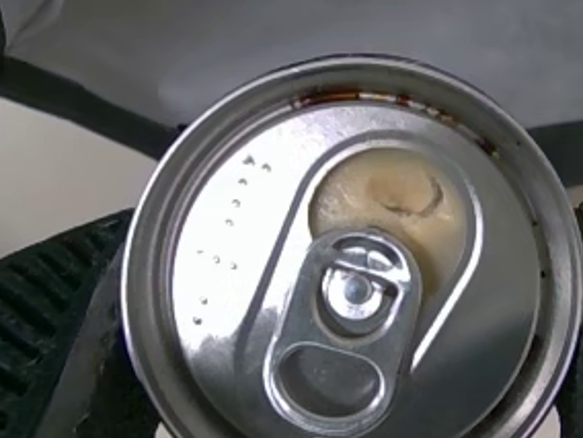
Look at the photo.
> how far is it the spot at column 479, row 383 to the spot at column 442, row 253
Give it in millimetres.
Around 16mm, point to point.
> The spot at column 405, row 371 and the spot at column 157, row 126: which one is nearer to the camera?
I'd say the spot at column 405, row 371.
> What distance separates the spot at column 52, row 258 from the camera (millimetres)?
It's 107mm away.
